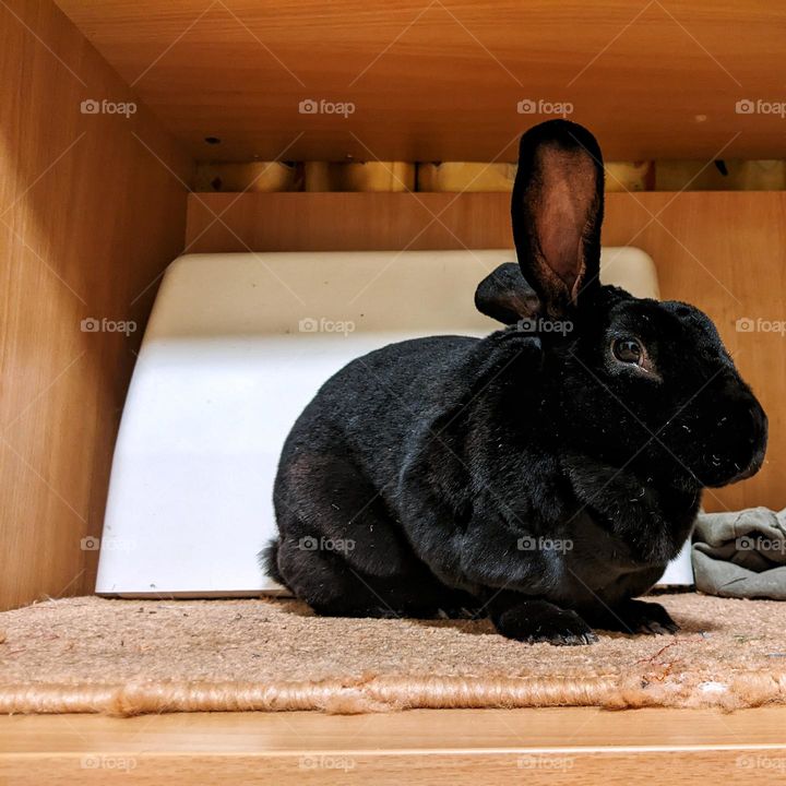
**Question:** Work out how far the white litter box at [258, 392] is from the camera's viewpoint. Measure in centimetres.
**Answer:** Depth: 109.6 centimetres.

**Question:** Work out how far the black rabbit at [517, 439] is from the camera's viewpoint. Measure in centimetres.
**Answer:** Depth: 82.0 centimetres.

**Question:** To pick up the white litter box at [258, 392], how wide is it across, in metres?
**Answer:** The white litter box at [258, 392]: about 0.464 metres.

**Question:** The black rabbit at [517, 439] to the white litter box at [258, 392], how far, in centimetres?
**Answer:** About 34.7 centimetres.

